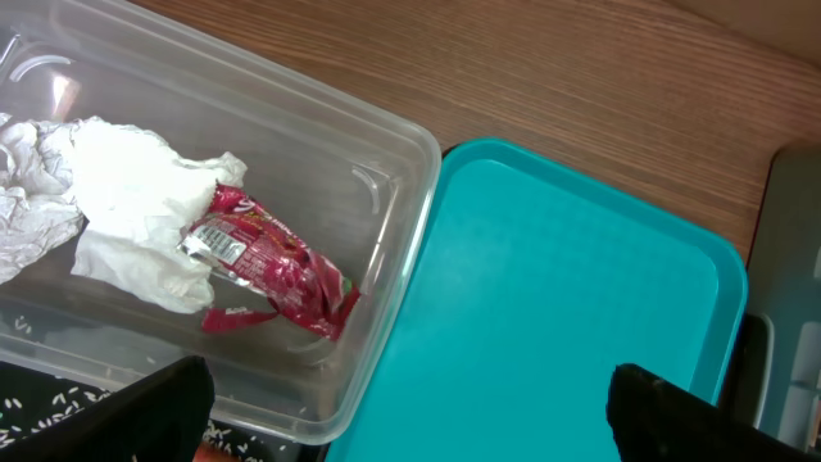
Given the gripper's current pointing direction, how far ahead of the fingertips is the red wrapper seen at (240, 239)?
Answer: 0.152 metres along the approach axis.
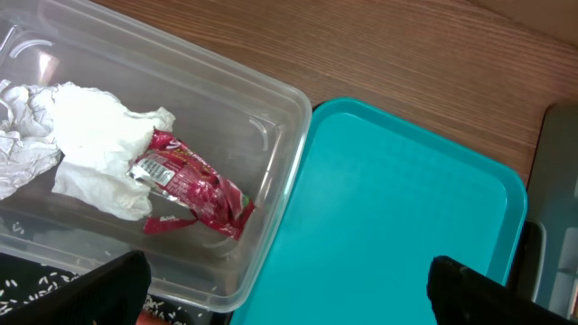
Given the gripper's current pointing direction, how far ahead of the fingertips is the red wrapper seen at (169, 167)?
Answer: 0.152 metres along the approach axis.
